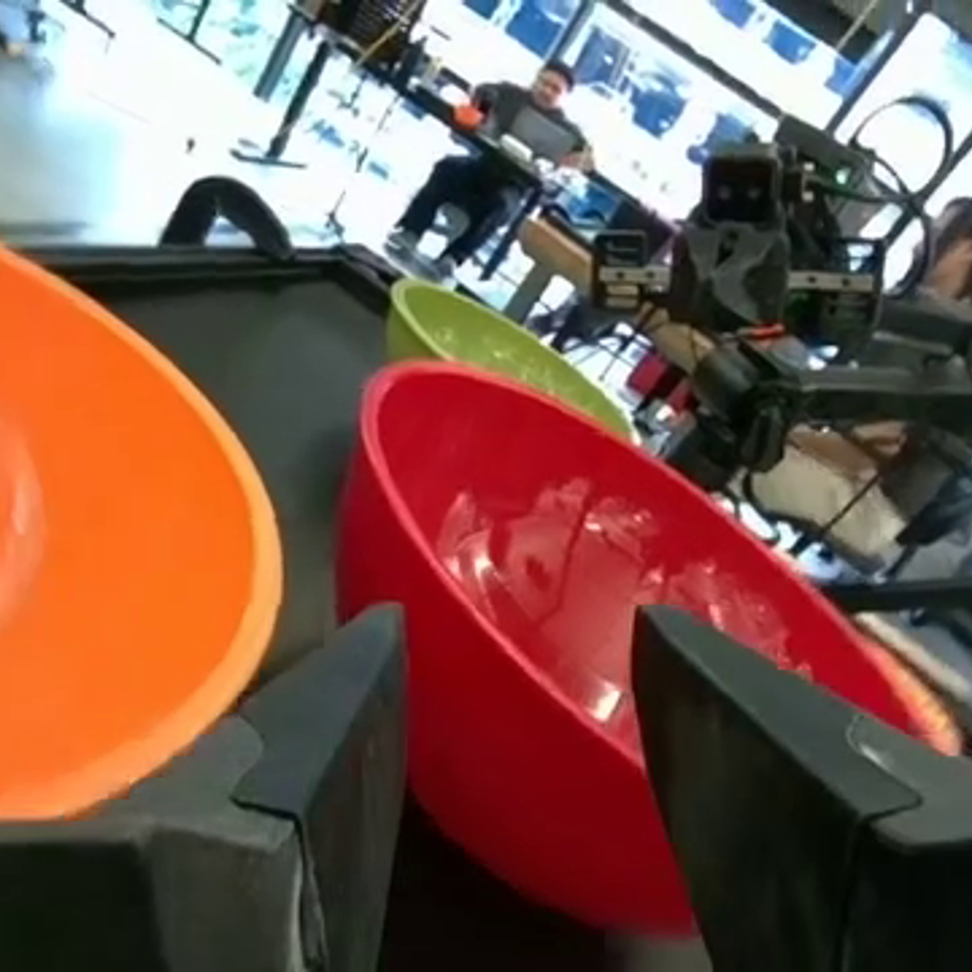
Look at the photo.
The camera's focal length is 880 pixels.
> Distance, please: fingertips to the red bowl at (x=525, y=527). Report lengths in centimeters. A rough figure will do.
31
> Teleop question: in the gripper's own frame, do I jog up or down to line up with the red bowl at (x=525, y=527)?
down
